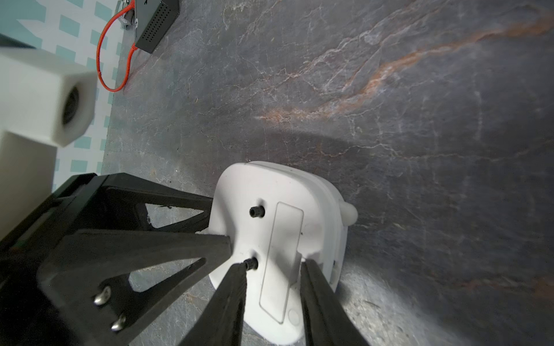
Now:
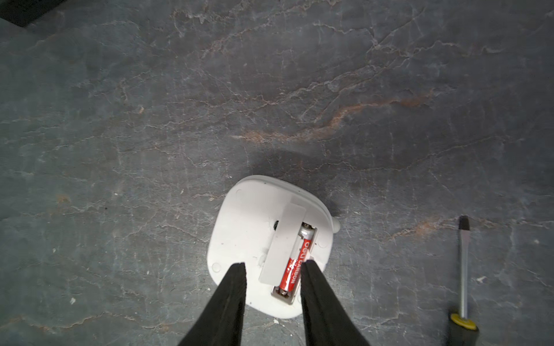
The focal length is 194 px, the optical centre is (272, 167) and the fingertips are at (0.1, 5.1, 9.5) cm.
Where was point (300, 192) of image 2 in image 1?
[293, 173]
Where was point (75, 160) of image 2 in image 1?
[161, 143]
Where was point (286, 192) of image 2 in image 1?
[272, 173]
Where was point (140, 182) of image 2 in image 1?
[189, 162]
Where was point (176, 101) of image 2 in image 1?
[217, 89]
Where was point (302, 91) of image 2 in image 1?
[330, 53]
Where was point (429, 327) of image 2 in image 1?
out of view
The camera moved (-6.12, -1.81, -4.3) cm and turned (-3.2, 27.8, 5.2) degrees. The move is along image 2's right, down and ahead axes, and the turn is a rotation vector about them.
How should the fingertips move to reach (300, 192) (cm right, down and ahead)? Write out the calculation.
In image 1: (293, 173)
Lens distortion: small
Corrected for the turn = (293, 173) rotated by (3.2, -27.8, -5.2) degrees = (195, 164)
Disparity in x = 195 − 300 = -105 px
Pixels from centre = 195 − 272 = -77 px
Depth = (focal length × move right − pixels from centre × move ahead) / disparity = (194 × (-6.12) − (-77) × (-4.3)) / (-105) = (-1187.28 − 331.1) / (-105) = -1518.38 / (-105) = 14.5 cm
Right of the camera = (x − centre x) × depth / focal length = (300 − 272) × 14.5 / 194 = 2.1 cm
Down from the camera = (y − centre y) × depth / focal length = (192 − 167) × 14.5 / 194 = 1.9 cm
From the fingertips = (right, down, depth) − fingertips = (2.1, 1.9, 14.5) − (0.1, 5.1, 9.5) = (2.0, -3.2, 5.0) cm
Would closing now pinch that exact spot? no
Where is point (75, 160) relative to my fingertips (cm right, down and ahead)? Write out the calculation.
In image 1: (161, 143)
Lens distortion: small
Corrected for the turn = (161, 143) rotated by (3.2, -27.8, -5.2) degrees = (-41, 136)
Disparity in x = -41 − 75 = -116 px
Pixels from centre = -41 − 272 = -313 px
Depth = (focal length × move right − pixels from centre × move ahead) / disparity = (194 × (-6.12) − (-313) × (-4.3)) / (-116) = (-1187.28 − 1345.9) / (-116) = -2533.18 / (-116) = 21.8 cm
Right of the camera ≈ -22.3 cm
Down from the camera ≈ -0.7 cm
From the fingertips = (right, down, depth) − fingertips = (-22.3, -0.7, 21.8) − (0.1, 5.1, 9.5) = (-22.4, -5.8, 12.3) cm
Would closing now pinch that exact spot? no
